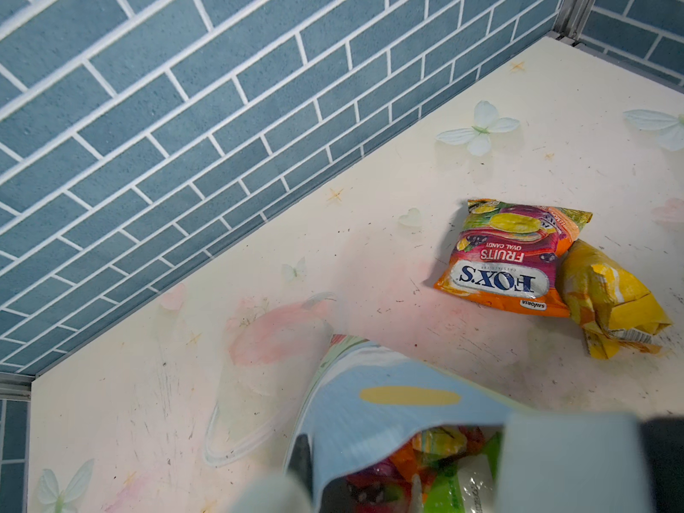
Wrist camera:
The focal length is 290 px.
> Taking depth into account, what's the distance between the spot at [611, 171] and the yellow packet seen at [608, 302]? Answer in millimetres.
approx. 236 mm
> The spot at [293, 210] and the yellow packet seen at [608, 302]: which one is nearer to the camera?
the yellow packet seen at [608, 302]
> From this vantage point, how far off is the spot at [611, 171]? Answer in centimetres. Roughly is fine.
approx. 44 cm
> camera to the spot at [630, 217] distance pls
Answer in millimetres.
approx. 407 mm
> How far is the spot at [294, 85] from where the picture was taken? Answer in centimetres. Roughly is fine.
approx. 41 cm
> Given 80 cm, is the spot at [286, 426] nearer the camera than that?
yes
